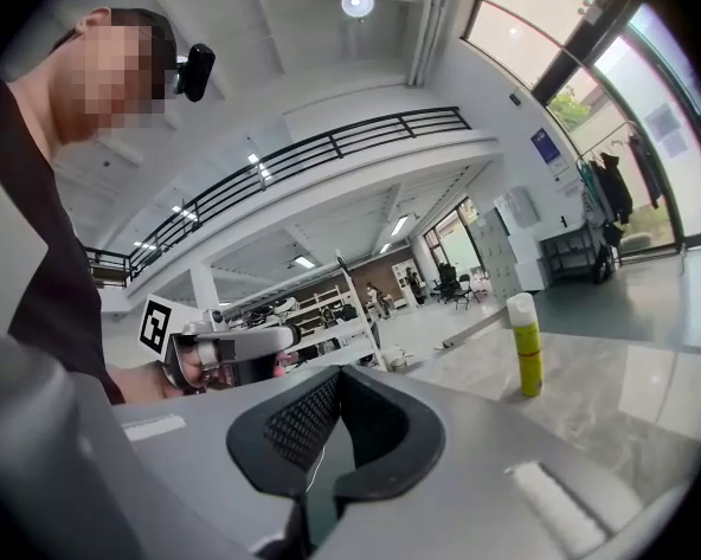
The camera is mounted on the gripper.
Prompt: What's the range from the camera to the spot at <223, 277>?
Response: 348 cm

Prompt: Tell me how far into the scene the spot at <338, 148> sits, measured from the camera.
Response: 242 cm

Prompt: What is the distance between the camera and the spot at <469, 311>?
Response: 350 cm

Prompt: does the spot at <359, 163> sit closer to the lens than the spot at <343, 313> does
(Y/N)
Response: Y

